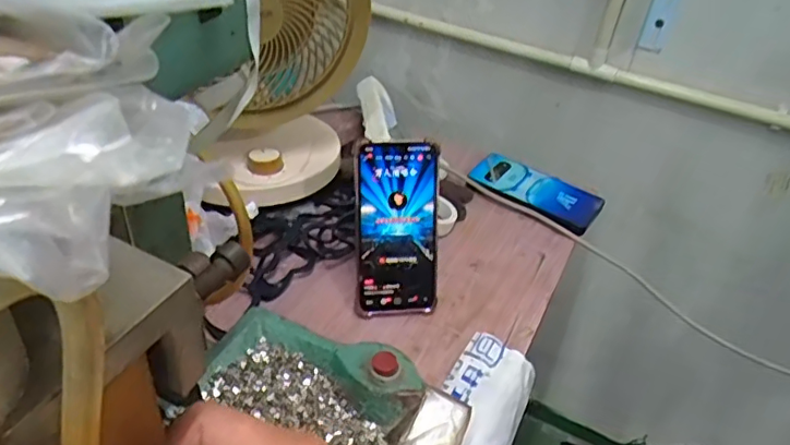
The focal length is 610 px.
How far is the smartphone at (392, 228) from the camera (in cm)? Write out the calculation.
Edges: (396, 141), (396, 313)
True span parallel to the image plane ≈ 16.2 cm
Apparent span = 313 − 141 = 172 px
Distance = focal length × true span / apparent span = 610 × 16.2 / 172 = 57.5 cm
